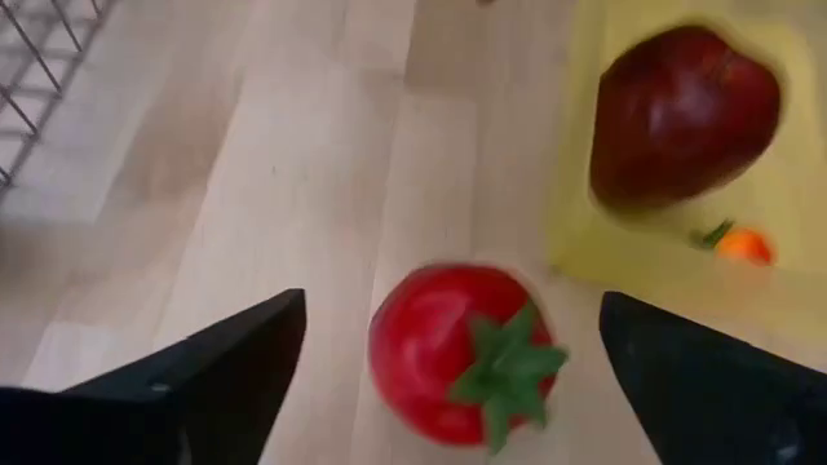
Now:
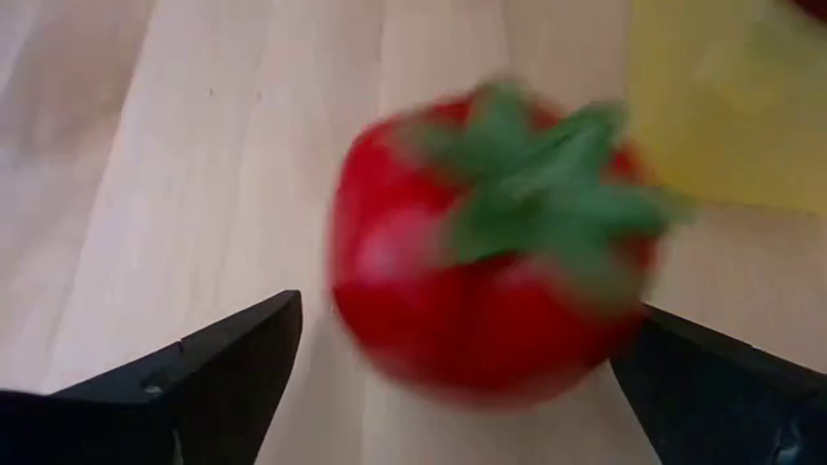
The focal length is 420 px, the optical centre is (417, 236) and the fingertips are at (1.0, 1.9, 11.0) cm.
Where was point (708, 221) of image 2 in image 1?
[574, 284]
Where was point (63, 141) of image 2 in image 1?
[169, 193]
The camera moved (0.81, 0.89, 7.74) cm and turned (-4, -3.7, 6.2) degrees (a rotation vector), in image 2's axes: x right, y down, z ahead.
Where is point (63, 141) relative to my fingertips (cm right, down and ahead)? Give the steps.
Same point in image 1: (169, 193)
Lens distortion: small
Corrected for the turn = (169, 193) rotated by (4, 3.7, -6.2) degrees = (198, 190)
Disparity in x = 198 − 63 = 135 px
Pixels from centre = 198 − 417 = -219 px
Depth = (focal length × move right − pixels from centre × move ahead) ÷ disparity = (420 × 0.81 − (-219) × 7.74) ÷ 135 = (340.2 − (-1695.06)) ÷ 135 = 2035.26 ÷ 135 = 15.1 cm
Right of the camera ≈ -12.9 cm
Down from the camera ≈ -3.5 cm
Offset = (right, down, depth) − fingertips = (-12.9, -3.5, 15.1) − (1.0, 1.9, 11.0) = (-13.9, -5.4, 4.1) cm
Would the fingertips close on that exact spot? no
